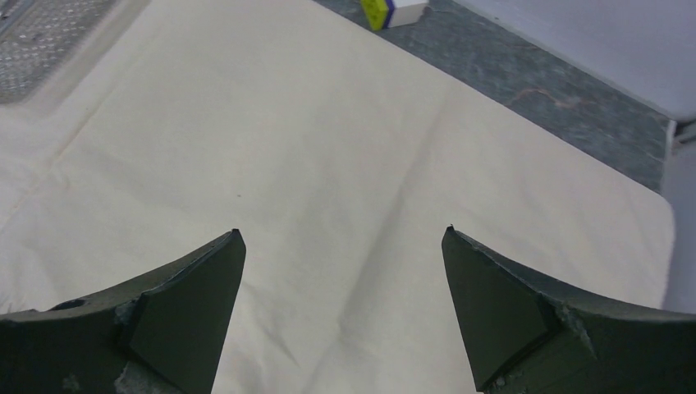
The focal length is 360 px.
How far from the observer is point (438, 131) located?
0.39 m

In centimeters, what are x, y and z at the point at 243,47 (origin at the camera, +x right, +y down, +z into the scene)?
(-10.9, -16.0, 37.4)

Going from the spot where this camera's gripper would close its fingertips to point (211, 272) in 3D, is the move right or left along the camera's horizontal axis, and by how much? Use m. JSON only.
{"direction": "left", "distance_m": 0.041}

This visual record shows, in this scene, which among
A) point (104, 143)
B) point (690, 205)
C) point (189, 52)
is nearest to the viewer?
point (104, 143)

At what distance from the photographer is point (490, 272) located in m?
0.10

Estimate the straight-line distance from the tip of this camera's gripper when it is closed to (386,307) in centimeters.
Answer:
20.4

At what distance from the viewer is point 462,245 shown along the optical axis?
12.6 centimetres

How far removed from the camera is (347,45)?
39.4 centimetres

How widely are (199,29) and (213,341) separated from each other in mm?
359

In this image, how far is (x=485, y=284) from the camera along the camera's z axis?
0.10m

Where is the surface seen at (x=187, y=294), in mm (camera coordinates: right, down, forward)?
(-43, 26, 96)

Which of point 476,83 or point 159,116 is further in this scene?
point 476,83

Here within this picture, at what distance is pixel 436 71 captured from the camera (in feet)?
1.33

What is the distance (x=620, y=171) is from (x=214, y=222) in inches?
17.92

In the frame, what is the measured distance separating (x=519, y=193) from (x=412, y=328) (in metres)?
0.19

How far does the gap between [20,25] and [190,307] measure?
12.88 inches

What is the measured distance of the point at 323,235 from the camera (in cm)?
33.8

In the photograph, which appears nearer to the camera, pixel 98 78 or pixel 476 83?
pixel 98 78

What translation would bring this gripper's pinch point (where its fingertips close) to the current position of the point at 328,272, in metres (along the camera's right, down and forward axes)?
(-0.015, 0.052, 0.181)

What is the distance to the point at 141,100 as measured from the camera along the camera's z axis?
1.125 feet

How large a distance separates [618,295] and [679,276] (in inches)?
3.45

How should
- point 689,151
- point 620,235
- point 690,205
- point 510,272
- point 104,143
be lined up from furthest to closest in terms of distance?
point 689,151, point 690,205, point 620,235, point 104,143, point 510,272

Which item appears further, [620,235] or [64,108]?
[620,235]

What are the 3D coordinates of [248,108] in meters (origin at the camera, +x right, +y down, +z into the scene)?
(-0.099, -0.090, 0.358)

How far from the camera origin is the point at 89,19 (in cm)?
35.4

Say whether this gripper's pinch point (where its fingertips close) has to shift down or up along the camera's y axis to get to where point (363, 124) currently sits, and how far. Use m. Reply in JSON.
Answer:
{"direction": "up", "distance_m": 0.094}

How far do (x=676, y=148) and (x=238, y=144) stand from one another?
1.816 feet
